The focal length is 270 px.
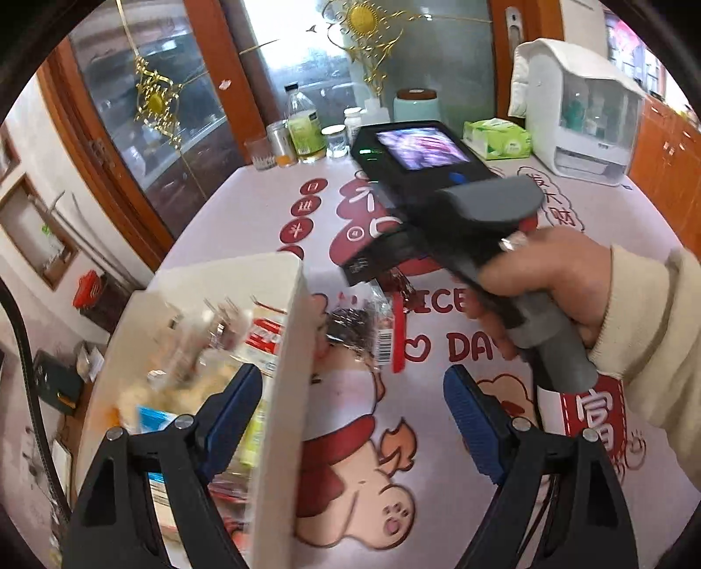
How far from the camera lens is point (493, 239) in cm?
11.0

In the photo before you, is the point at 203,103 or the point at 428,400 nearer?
the point at 428,400

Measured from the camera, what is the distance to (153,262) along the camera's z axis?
105.4cm

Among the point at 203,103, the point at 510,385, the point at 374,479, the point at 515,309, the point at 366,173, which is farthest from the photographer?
the point at 203,103

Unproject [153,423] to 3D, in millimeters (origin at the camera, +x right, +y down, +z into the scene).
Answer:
(-184, 119, 183)

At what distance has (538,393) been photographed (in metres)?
0.200

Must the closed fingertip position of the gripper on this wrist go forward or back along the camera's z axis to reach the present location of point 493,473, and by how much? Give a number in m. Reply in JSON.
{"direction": "back", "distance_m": 0.070}

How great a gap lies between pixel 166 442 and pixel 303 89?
709 millimetres

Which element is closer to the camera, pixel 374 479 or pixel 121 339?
pixel 374 479

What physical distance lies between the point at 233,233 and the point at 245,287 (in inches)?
8.64

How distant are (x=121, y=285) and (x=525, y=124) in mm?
1801

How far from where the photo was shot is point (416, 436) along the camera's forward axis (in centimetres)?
20.8

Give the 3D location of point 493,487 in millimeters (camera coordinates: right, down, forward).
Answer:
(123, 163, 162)

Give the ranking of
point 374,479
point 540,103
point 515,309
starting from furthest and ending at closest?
point 540,103
point 374,479
point 515,309

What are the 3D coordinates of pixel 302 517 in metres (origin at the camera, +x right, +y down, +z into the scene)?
(-0.041, 0.195, 0.177)

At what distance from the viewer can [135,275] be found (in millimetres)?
1144

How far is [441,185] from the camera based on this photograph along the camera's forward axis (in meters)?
0.132

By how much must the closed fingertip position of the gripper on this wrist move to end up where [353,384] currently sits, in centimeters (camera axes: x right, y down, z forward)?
(0.5, 5.0, 11.9)

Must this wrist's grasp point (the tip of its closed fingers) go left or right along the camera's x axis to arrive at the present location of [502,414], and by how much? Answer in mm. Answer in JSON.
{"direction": "right", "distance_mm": 52}

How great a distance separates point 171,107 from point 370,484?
3.251 ft

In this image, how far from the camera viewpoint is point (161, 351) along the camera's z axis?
9.03 inches

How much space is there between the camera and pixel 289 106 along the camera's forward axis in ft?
1.570

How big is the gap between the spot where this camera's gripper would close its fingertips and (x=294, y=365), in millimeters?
94

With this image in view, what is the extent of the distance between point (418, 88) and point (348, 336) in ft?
1.775

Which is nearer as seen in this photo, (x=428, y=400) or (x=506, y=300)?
(x=506, y=300)

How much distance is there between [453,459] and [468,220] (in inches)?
7.67

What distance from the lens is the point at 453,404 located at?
0.101 meters
